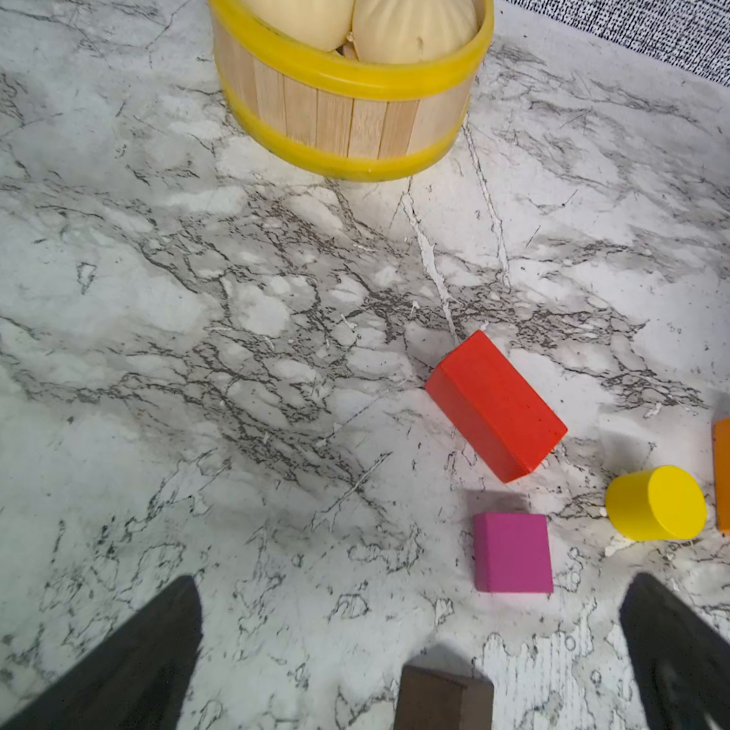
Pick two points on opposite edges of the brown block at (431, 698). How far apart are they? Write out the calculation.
Physical size ≈ 3.6 cm
Opposite edges: (398, 697), (492, 702)
Apparent size = √((492 - 398)² + (702 - 697)²) = 94 px
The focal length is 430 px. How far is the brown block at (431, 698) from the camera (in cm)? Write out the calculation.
Depth = focal length · physical size / apparent size = 430 · 3.6 / 94 = 16.5 cm
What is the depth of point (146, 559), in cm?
16.7
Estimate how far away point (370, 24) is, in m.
0.24
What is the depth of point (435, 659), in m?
0.18
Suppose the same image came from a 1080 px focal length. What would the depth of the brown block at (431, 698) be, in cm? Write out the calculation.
Depth = focal length · physical size / apparent size = 1080 · 3.6 / 94 = 41.4 cm
